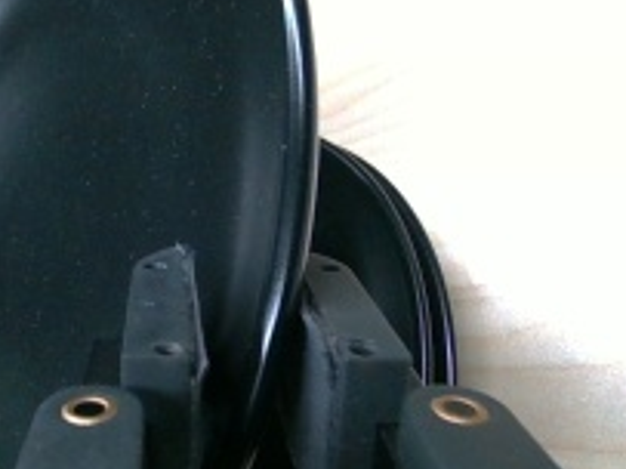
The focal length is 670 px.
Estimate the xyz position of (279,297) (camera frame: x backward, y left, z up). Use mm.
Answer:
(-88, 5, -8)

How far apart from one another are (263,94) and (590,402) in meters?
0.112

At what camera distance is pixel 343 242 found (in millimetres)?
191

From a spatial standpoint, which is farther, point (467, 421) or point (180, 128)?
point (180, 128)

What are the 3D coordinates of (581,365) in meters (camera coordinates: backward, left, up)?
(-0.176, -0.063, -0.032)

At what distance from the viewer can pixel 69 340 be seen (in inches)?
6.37

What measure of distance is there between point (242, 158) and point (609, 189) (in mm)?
118

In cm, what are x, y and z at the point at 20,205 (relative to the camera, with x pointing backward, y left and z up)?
(-19.1, 8.8, 0.9)

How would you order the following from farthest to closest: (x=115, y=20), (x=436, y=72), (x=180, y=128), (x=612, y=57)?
(x=436, y=72), (x=612, y=57), (x=115, y=20), (x=180, y=128)

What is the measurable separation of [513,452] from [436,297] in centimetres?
10.3

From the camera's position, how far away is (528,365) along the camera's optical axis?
18.3cm

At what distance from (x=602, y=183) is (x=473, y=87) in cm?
6.0

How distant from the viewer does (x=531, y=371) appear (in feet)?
0.595

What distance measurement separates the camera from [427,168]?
0.233m

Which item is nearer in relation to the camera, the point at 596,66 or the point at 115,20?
the point at 115,20

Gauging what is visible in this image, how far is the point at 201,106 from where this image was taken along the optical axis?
140mm

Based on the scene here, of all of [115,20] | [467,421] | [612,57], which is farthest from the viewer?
[612,57]

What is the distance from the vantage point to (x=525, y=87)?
0.226 metres

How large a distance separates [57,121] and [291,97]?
0.397ft

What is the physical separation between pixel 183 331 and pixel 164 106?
0.307ft

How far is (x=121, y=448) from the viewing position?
6.0 cm

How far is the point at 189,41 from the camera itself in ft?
0.493

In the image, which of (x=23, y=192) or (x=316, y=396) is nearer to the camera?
(x=316, y=396)
